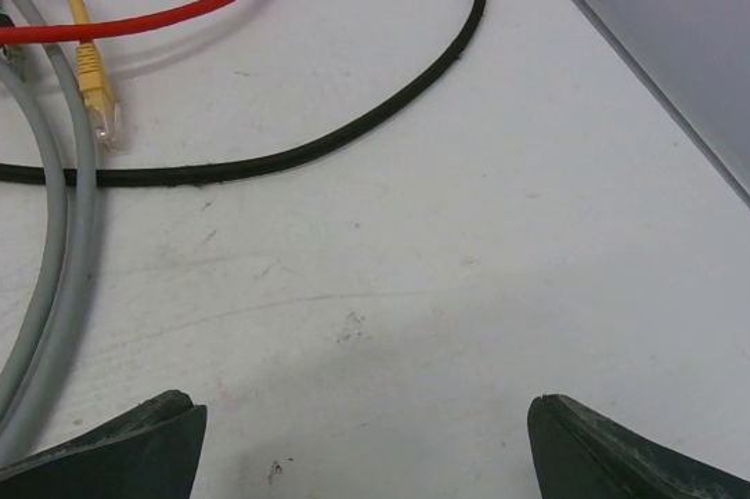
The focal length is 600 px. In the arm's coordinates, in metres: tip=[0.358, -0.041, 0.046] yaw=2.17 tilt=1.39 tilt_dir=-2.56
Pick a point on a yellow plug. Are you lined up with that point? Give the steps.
Yellow plug: at (93, 83)
Going straight down, the gripper lands at: (357, 458)
Error right in the image ≈ -0.107 m
Error up in the image ≈ 0.142 m
Image right, in the arm's axes = (cos(yaw), sin(yaw)) = (cos(2.17), sin(2.17)) = (-0.564, 0.826)
Image up, in the arm's axes = (-sin(yaw), cos(yaw)) = (-0.826, -0.564)
Move = error right × image right + error up × image up = -0.107 × (-0.564, 0.826) + 0.142 × (-0.826, -0.564) = (-0.057, -0.168) m
New position = tip + move = (0.358, -0.041) + (-0.057, -0.168) = (0.301, -0.209) m
Length of the move = √((-0.057)² + (-0.168)²) = 0.177 m
Lined up (within 0.02 m)? 0.177 ≥ 0.02, so no
